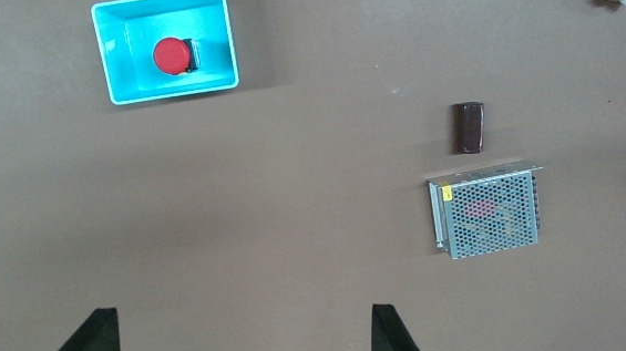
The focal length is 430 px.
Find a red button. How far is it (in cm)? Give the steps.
Location: (172, 55)
Edge pixels: (153, 56), (191, 56)
Size in the image = 191 - 153 = 38 px
Actual size ≈ 3.9 cm
Depth = focal length * actual size / size in the image = 430 * 3.9 / 38 = 44.1 cm
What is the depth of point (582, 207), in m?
0.559
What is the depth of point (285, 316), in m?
0.601
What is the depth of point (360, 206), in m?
0.564
